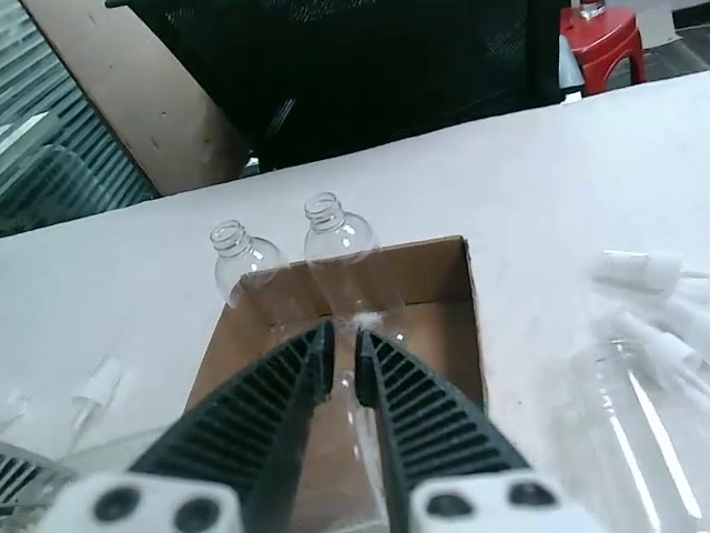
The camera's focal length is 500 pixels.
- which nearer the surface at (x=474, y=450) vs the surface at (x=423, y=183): The surface at (x=474, y=450).
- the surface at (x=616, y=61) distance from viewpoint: 52.5 inches.
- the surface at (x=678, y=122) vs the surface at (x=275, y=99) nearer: The surface at (x=678, y=122).
